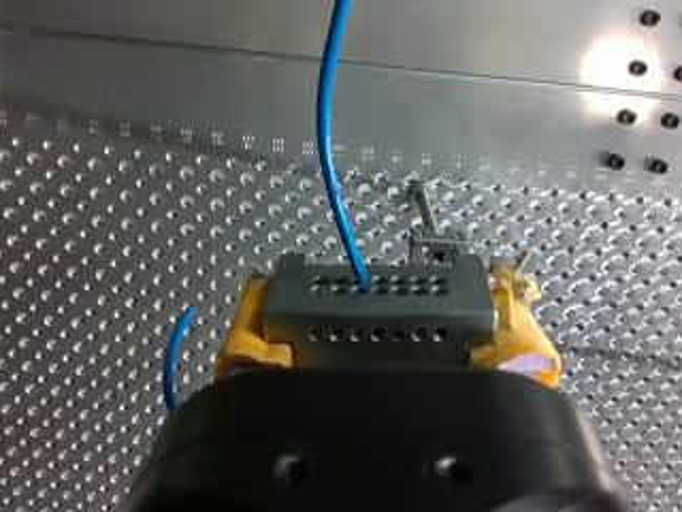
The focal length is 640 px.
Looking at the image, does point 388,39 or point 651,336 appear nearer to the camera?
point 388,39

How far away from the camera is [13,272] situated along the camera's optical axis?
468 mm

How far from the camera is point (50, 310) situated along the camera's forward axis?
47.9 centimetres

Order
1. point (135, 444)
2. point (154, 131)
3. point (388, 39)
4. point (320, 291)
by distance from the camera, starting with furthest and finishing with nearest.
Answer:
point (135, 444)
point (154, 131)
point (388, 39)
point (320, 291)

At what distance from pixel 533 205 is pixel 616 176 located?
0.192 ft

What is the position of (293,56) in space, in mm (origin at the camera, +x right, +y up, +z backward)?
(-30, 127, -411)

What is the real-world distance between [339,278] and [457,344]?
2.6 centimetres

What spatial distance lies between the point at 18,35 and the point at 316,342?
1.244ft

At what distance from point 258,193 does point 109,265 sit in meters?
0.12

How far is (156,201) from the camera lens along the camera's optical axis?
446mm

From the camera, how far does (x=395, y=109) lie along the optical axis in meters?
0.42

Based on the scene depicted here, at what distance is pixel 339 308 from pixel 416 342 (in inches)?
0.63

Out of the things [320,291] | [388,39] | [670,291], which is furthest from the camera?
[670,291]

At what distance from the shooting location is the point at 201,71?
1.356 feet

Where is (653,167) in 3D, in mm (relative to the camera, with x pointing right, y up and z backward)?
(212, 60, -425)

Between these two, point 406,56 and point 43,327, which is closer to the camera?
point 406,56

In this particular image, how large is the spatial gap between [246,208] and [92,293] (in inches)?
5.14

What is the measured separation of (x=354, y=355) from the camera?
0.12 m

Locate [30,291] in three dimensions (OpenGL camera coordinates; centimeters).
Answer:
(-22.2, -2.5, -47.3)

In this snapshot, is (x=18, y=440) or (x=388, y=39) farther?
(x=18, y=440)

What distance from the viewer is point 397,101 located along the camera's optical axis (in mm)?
416

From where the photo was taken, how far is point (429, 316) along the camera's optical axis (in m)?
0.12

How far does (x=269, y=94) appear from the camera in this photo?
1.369 feet
